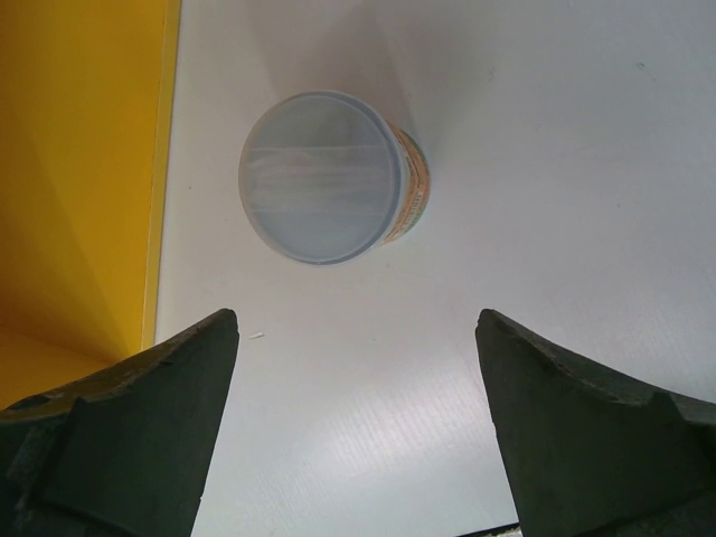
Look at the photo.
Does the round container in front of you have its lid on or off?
Lid on

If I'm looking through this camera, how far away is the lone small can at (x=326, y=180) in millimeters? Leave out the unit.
185

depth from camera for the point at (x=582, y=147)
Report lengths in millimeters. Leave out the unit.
230

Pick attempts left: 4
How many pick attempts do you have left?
I have 4 pick attempts left.

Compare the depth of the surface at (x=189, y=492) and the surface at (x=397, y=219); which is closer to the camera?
surface at (x=189, y=492)

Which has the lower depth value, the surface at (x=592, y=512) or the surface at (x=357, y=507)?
surface at (x=592, y=512)

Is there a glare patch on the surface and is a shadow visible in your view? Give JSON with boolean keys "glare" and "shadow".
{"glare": true, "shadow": true}

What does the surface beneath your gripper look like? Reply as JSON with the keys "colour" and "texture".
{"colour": "white or light grey", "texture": "smooth"}

